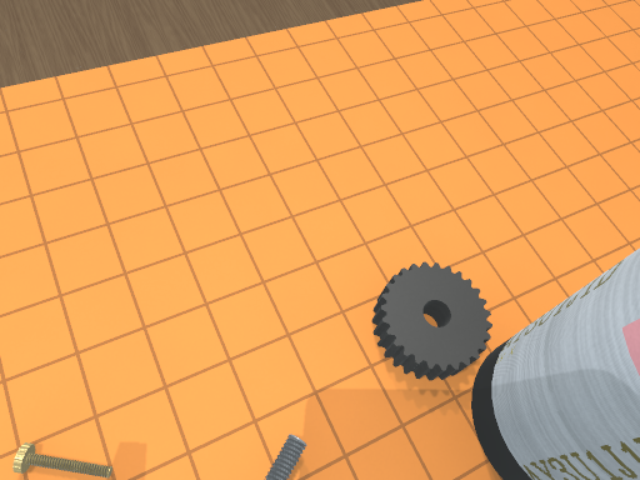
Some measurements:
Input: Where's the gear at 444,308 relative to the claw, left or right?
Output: Right.
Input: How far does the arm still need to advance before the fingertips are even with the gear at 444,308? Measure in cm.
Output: 8.3 centimetres.
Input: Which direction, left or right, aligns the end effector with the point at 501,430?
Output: Right.
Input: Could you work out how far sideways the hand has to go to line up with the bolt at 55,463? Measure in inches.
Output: 2.6 inches to the left.
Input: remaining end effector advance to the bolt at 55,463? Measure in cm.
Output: 4.1 centimetres.
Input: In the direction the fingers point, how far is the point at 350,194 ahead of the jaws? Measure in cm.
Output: 12.5 centimetres.
